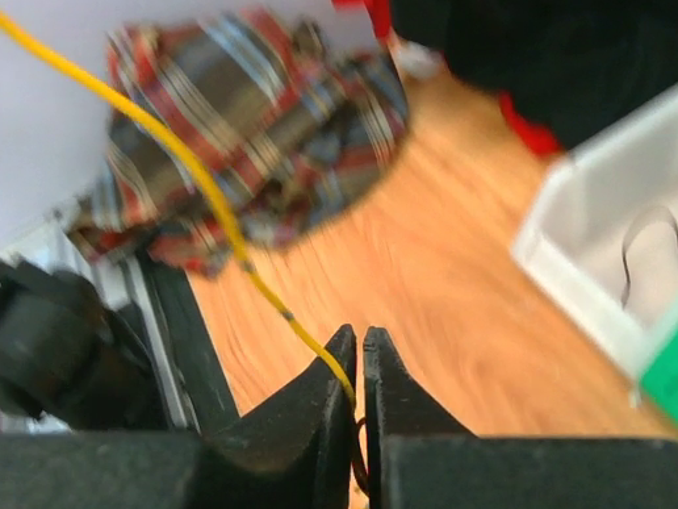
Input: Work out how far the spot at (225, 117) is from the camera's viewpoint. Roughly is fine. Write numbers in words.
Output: forty-nine centimetres
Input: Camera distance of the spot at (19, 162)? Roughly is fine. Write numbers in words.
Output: sixty-three centimetres
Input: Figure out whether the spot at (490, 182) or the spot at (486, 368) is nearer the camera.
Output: the spot at (486, 368)
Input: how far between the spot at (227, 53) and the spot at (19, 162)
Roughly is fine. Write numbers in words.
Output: twenty-nine centimetres
